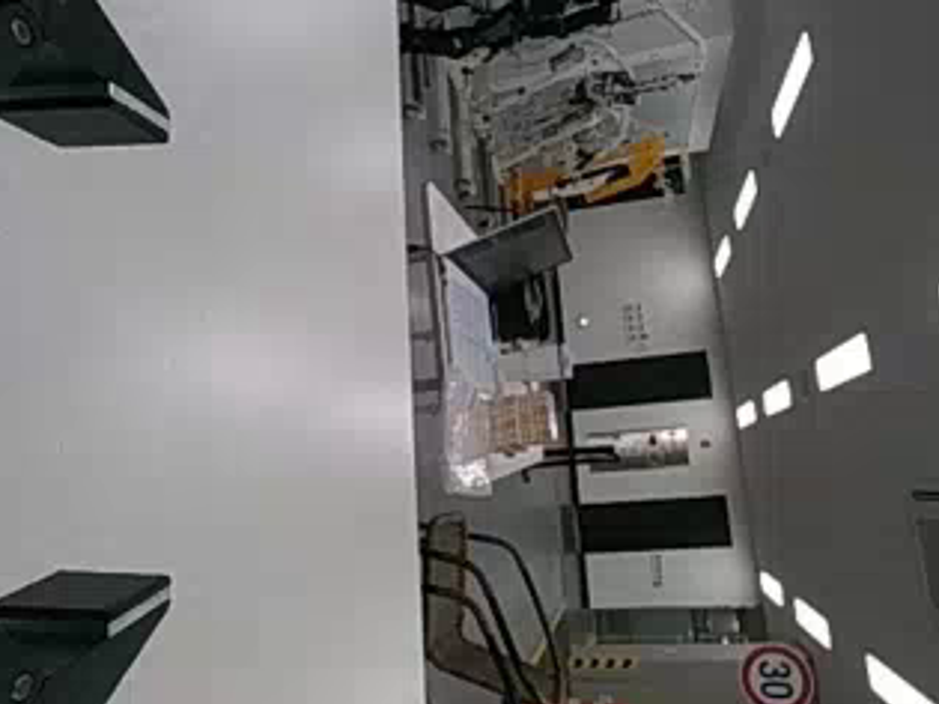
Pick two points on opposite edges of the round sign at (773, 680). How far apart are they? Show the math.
Actual size ≈ 42.8 cm
Opposite edges: (743, 680), (812, 680)
Size in the image = 812 − 743 = 69 px
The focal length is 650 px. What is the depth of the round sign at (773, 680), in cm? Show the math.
Depth = focal length × actual size / size in the image = 650 × 42.8 / 69 = 403.2 cm
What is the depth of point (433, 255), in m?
1.222
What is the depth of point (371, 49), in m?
0.661
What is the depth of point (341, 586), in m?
0.453
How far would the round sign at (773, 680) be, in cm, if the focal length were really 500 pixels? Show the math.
Depth = focal length × actual size / size in the image = 500 × 42.8 / 69 = 310.1 cm
